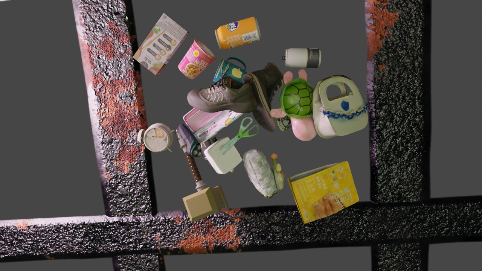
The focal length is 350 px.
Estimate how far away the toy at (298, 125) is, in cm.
114.3
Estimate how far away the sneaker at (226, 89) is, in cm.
110.6
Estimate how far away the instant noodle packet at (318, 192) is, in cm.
123.4
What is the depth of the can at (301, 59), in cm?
116.0
